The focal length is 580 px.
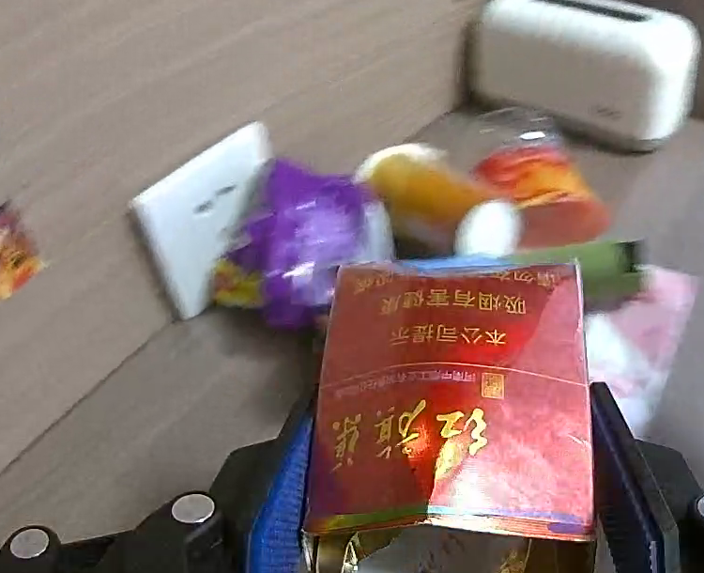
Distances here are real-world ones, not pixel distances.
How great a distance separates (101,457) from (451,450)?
0.240 metres

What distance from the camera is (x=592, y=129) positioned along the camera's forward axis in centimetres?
40.1

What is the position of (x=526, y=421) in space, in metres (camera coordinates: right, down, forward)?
(0.028, 0.023, 0.091)

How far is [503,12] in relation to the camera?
405mm

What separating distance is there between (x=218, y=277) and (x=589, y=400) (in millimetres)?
256

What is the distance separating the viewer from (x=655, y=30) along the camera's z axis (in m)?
0.347

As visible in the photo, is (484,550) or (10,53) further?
(10,53)

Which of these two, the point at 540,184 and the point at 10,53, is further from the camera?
the point at 540,184

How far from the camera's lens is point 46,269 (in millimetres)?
253

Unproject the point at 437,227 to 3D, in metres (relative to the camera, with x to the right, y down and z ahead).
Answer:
(0.043, -0.030, 0.290)

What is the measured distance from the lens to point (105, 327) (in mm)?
294

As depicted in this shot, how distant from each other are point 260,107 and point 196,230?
7.8 centimetres

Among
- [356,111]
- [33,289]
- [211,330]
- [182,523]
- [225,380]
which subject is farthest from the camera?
[356,111]

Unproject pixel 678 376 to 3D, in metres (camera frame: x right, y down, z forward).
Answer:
(0.161, 0.047, 0.253)

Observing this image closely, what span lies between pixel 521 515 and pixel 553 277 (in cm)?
4.9

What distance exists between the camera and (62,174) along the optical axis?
0.240 metres

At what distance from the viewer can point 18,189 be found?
225mm

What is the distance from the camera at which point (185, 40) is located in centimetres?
25.8

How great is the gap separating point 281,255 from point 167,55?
11.3cm

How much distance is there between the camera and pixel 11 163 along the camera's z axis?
0.218 meters

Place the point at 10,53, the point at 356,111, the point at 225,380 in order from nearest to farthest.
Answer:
the point at 10,53 → the point at 225,380 → the point at 356,111

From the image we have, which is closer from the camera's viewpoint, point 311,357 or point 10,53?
point 10,53

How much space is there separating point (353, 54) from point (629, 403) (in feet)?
0.871
